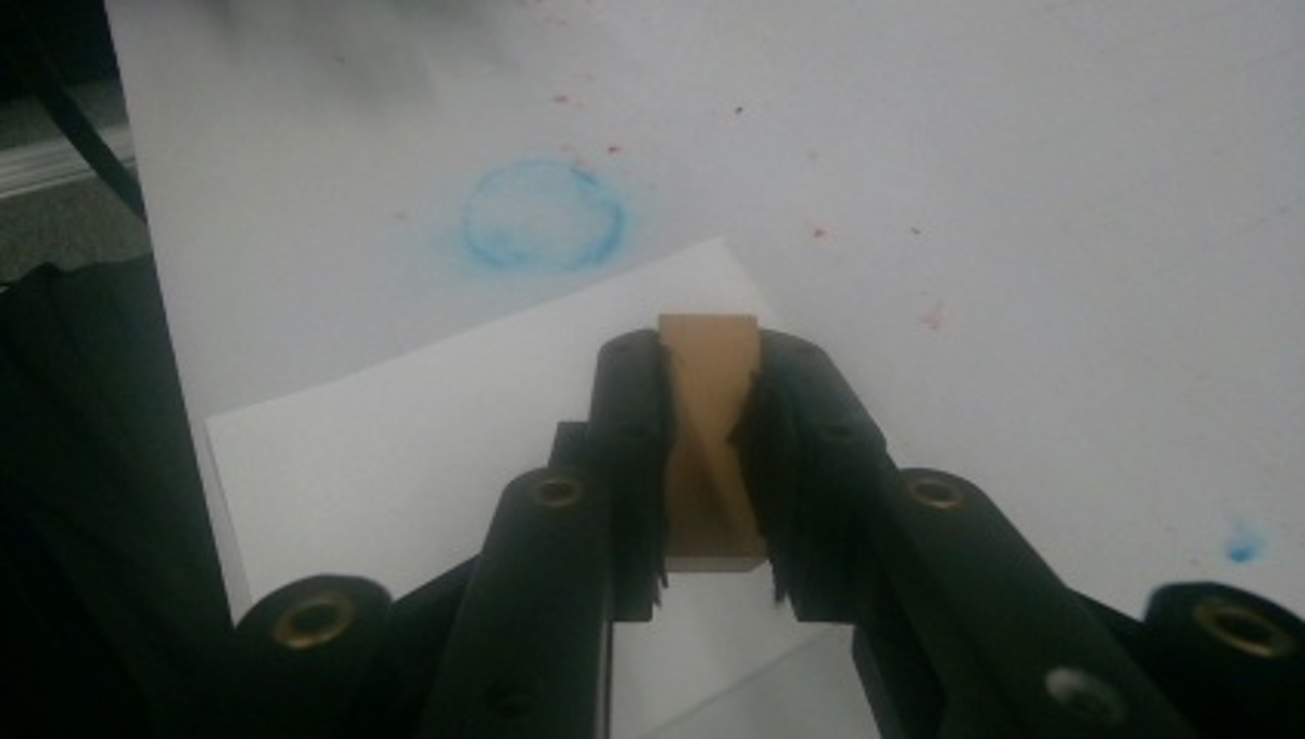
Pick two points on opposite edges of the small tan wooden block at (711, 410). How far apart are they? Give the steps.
True size ≈ 3.6 cm
Opposite edges: (708, 314), (716, 569)
Size in pixels = √((716 − 708)² + (569 − 314)²) = 255 px
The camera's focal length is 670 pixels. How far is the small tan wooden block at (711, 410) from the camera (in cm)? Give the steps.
Distance = focal length × true size ÷ size in pixels = 670 × 3.6 ÷ 255 = 9.5 cm
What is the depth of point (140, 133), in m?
0.21
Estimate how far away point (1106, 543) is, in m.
0.17
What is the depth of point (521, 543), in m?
0.06
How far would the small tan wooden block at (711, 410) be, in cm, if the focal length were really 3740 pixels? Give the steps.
Distance = focal length × true size ÷ size in pixels = 3740 × 3.6 ÷ 255 = 52.8 cm
